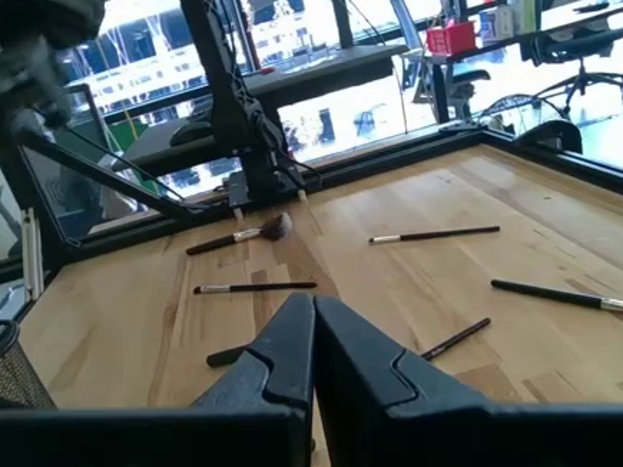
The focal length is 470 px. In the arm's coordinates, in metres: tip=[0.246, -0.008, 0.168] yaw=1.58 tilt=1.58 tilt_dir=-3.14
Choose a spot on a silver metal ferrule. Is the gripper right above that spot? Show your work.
Silver metal ferrule: at (613, 305)
Where the gripper would land: below the picture
Error right in the picture: about 0.199 m
Error up in the picture: about 0.204 m
Picture right, in the arm's axes = (cos(yaw), sin(yaw)) = (cos(1.58), sin(1.58)) = (-0.009, 1.000)
Picture up, in the arm's axes = (-sin(yaw), cos(yaw)) = (-1.000, -0.009)
Move = error right * picture right + error up * picture up = 0.199 * (-0.009, 1.000) + 0.204 * (-1.000, -0.009) = (-0.206, 0.197) m
Target = tip + move = (0.246, -0.008) + (-0.206, 0.197) = (0.040, 0.189) m
Distance to move = sqrt((-0.206)^2 + 0.197^2) = 0.285 m
Lined up (within 0.02 m)? 0.285 >= 0.02, so no
